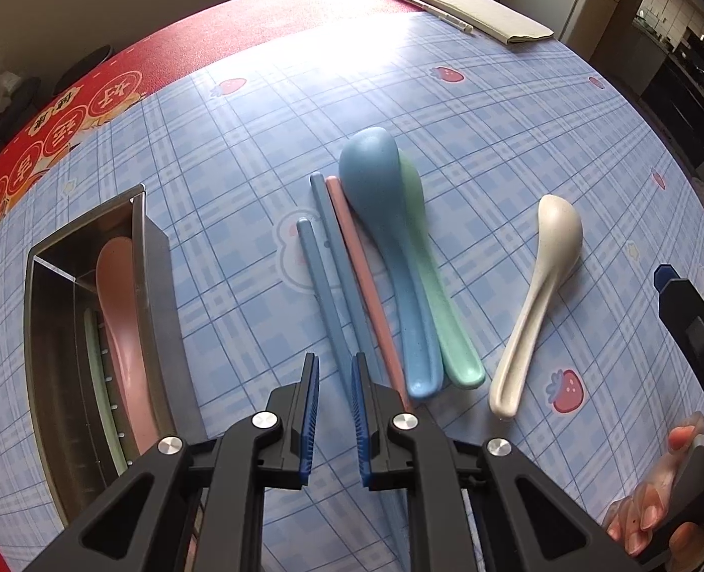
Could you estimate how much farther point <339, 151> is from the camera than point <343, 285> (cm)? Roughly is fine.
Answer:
3 cm
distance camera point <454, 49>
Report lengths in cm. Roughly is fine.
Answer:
23 cm
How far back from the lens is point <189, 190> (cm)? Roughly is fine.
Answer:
16 cm
